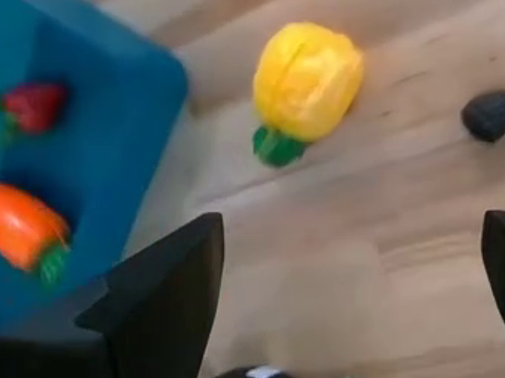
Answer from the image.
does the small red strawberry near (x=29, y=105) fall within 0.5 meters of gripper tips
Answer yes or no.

yes

